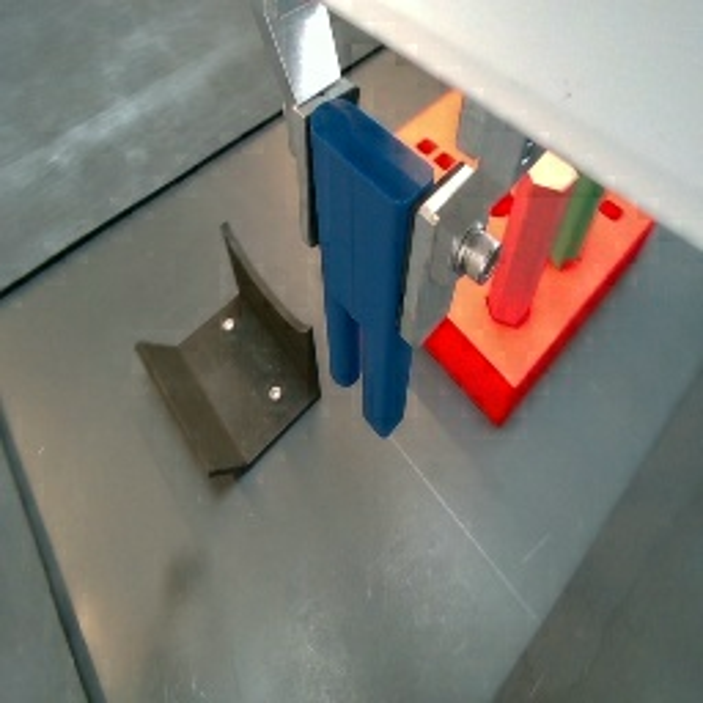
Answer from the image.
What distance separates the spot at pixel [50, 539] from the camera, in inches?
13.0 in
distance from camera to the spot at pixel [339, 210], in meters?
0.128 m
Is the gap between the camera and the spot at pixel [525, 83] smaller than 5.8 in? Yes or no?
yes
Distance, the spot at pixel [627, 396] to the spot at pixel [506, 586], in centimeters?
17.1 cm
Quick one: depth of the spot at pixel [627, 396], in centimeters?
36.5 cm
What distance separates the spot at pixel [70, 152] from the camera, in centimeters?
45.9 cm
